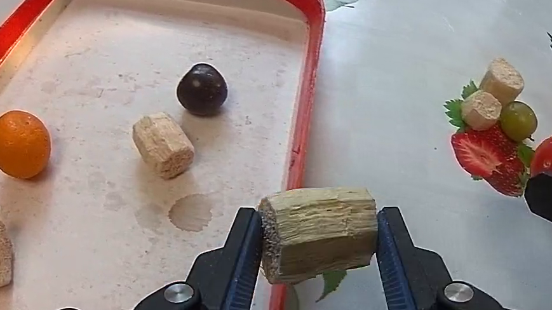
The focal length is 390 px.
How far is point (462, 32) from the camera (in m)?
0.32
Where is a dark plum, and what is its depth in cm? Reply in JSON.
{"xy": [202, 89], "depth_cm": 19.9}
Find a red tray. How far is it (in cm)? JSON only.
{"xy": [318, 6], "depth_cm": 25.4}
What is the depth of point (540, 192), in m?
0.14
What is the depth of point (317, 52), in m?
0.22
